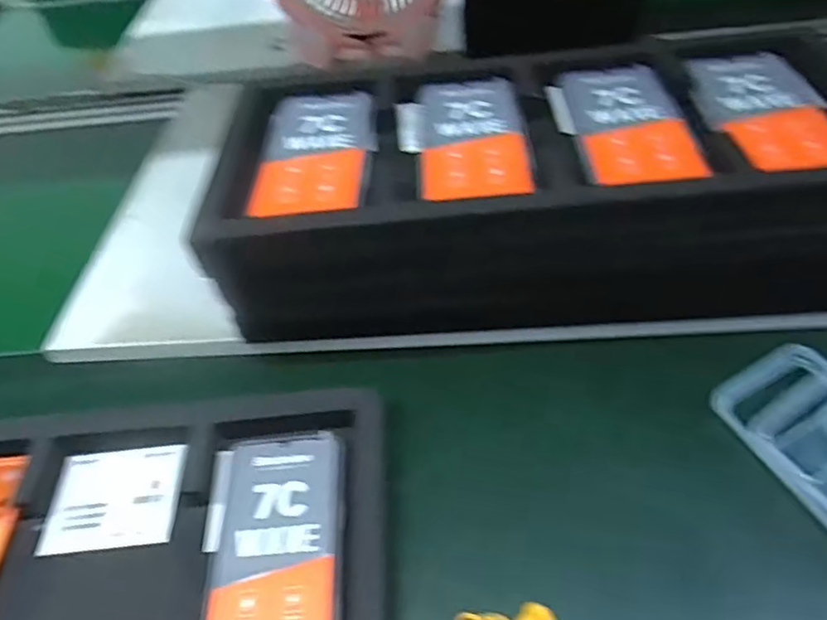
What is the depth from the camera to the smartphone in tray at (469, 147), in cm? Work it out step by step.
Opposite edges: (475, 81), (474, 198)
Real span across the line of sight ~ 8.9 cm
Span in the image = sqrt((475 - 474)**2 + (198 - 81)**2) = 117 px
Focal length ~ 630 px
Distance from the camera = focal length * real span / span in the image = 630 * 8.9 / 117 = 47.9 cm
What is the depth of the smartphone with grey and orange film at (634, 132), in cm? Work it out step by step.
Opposite edges: (559, 77), (711, 175)
Real span across the line of sight ~ 13.5 cm
Span in the image = sqrt((711 - 559)**2 + (175 - 77)**2) = 181 px
Distance from the camera = focal length * real span / span in the image = 630 * 13.5 / 181 = 47.0 cm
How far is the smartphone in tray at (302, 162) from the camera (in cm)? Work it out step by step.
Opposite edges: (245, 214), (370, 95)
Real span across the line of sight ~ 13.2 cm
Span in the image = sqrt((370 - 245)**2 + (214 - 95)**2) = 173 px
Distance from the camera = focal length * real span / span in the image = 630 * 13.2 / 173 = 48.1 cm
